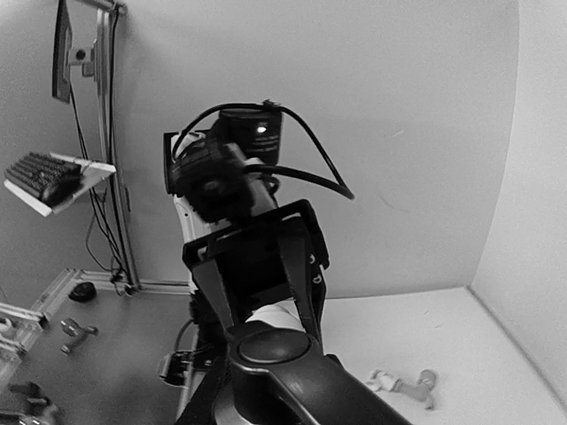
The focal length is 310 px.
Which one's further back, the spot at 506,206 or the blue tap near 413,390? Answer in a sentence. I'd go with the spot at 506,206.
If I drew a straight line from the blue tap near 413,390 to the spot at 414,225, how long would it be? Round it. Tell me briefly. roughly 44 centimetres
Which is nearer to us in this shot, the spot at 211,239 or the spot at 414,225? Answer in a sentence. It looks like the spot at 211,239 is nearer.
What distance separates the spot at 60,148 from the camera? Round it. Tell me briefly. 76 centimetres or so.
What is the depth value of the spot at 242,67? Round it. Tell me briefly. 61 centimetres or so.
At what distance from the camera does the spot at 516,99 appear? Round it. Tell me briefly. Somewhere near 64 centimetres.
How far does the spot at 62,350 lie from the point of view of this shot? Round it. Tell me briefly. Estimated at 52 centimetres.
